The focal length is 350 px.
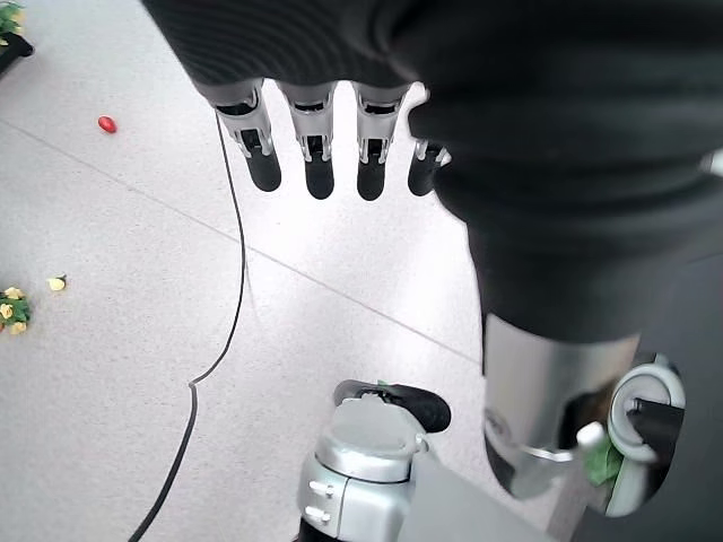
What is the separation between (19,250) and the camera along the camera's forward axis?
69.0 cm

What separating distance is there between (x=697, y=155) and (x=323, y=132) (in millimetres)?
146

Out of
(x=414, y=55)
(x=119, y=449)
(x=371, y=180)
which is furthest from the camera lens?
(x=119, y=449)

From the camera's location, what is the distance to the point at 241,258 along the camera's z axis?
0.694m

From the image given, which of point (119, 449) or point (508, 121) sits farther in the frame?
point (119, 449)

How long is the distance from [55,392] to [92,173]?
0.438 m

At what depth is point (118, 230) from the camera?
2.309 feet

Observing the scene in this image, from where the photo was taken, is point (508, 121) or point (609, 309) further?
point (609, 309)

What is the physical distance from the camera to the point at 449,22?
62mm

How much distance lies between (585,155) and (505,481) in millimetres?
143

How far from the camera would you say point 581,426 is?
12.1 centimetres

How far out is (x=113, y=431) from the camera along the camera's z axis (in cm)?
61.9

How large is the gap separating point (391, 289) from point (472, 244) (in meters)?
0.588

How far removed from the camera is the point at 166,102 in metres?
0.783

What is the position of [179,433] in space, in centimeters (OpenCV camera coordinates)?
(-33.2, 24.8, 62.0)

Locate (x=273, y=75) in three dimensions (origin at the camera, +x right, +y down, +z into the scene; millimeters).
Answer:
(-24, -54, 88)

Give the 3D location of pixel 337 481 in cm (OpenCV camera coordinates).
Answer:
(-2.3, 13.5, 25.2)

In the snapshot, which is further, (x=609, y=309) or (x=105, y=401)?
(x=105, y=401)

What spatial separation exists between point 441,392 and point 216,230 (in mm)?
536

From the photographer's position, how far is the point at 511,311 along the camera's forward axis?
10.5 cm

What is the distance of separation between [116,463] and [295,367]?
0.339 meters

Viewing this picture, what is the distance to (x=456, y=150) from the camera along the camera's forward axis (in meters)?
0.080

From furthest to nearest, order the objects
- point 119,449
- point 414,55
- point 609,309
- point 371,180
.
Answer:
1. point 119,449
2. point 371,180
3. point 609,309
4. point 414,55
